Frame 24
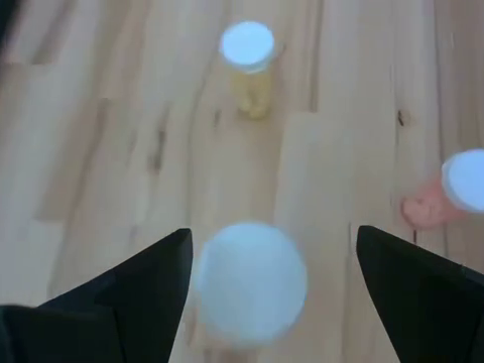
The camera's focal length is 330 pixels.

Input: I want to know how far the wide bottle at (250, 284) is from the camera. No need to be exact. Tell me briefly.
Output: Somewhere near 5 inches.
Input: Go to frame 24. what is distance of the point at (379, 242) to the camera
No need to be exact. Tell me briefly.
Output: Estimated at 4 inches.
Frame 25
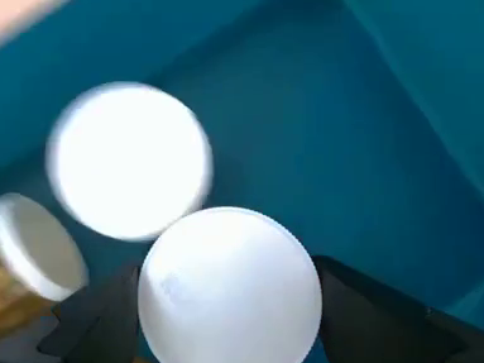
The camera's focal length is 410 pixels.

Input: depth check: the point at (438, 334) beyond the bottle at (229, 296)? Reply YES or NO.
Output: NO.
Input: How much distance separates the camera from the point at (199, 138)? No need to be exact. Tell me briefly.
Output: Close to 5 inches.
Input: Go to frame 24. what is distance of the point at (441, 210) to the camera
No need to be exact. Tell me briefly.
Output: The depth is 7 inches.
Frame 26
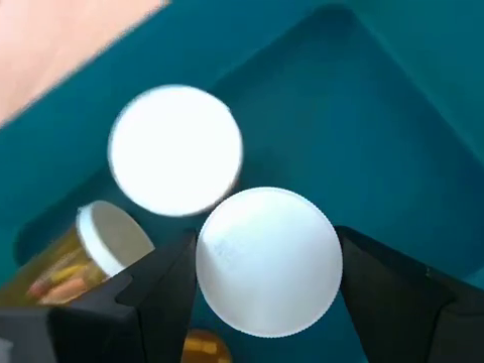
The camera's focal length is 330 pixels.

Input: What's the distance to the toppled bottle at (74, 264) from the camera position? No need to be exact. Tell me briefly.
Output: Around 5 inches.
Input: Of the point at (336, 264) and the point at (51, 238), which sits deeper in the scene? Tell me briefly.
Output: That would be the point at (51, 238).
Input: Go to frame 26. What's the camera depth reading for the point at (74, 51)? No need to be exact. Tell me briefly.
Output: Estimated at 8 inches.
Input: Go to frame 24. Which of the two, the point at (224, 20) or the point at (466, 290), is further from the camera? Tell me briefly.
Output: The point at (224, 20) is the more distant one.
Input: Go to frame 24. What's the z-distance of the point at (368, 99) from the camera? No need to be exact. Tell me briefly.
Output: 8 inches.
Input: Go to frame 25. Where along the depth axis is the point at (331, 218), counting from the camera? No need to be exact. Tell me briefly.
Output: Maybe 8 inches.
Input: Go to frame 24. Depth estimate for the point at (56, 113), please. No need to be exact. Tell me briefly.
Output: I'd say 9 inches.
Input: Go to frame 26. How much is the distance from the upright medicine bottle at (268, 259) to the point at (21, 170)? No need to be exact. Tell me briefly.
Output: The distance is about 4 inches.
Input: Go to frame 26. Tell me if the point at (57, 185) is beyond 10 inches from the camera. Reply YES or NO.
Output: NO.
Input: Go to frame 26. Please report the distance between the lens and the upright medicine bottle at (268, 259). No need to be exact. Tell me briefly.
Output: Approximately 4 inches.
